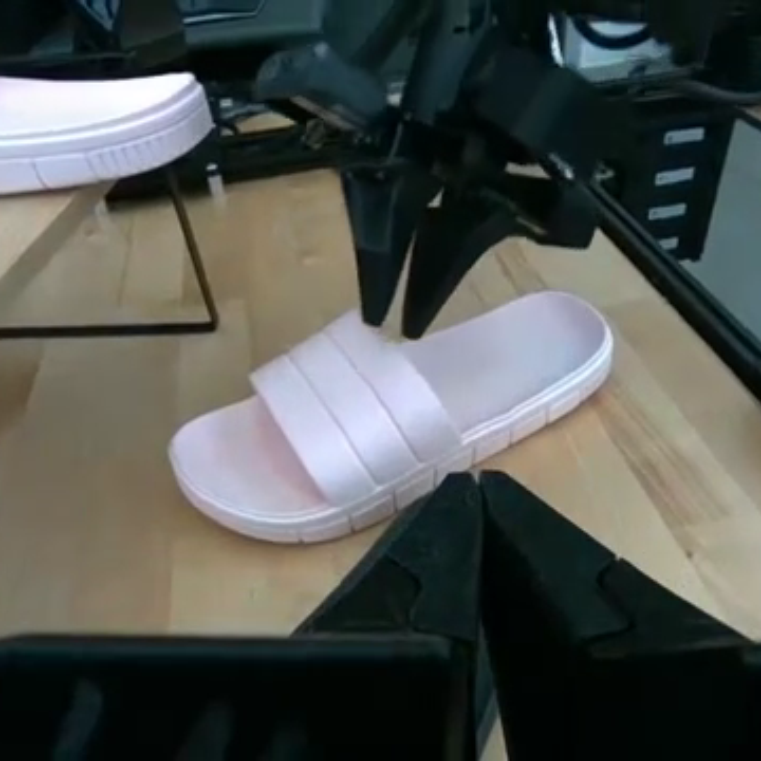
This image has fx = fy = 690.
Edge to edge, the wide strap near 362,421 spans 69 millimeters.
Measured from the camera, the wide strap near 362,421 is 325 millimeters away.
